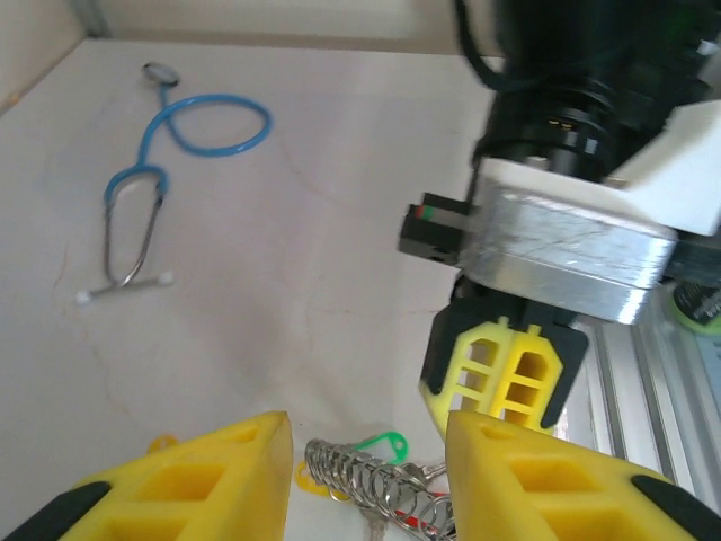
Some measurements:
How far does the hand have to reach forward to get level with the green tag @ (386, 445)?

approx. 16.0 cm

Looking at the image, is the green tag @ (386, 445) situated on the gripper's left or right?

right

